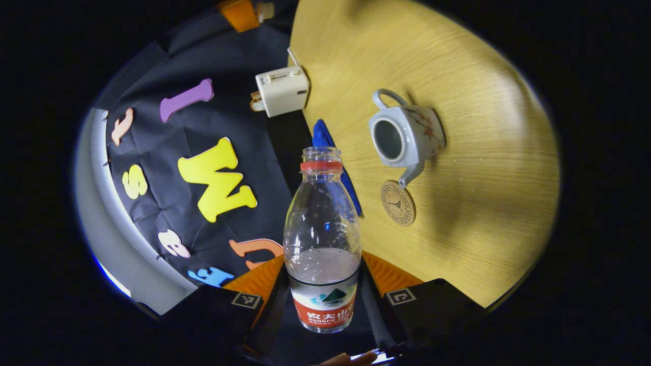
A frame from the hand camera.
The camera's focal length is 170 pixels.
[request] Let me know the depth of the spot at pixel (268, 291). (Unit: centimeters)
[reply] approx. 7.3 cm
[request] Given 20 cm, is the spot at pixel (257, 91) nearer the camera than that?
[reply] no
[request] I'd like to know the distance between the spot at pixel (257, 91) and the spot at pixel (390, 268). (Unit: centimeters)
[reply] approx. 76.2 cm
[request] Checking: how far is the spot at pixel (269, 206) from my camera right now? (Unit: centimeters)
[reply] approx. 65.5 cm
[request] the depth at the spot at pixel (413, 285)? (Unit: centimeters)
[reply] approx. 6.9 cm
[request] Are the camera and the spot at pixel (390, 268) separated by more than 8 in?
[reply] no
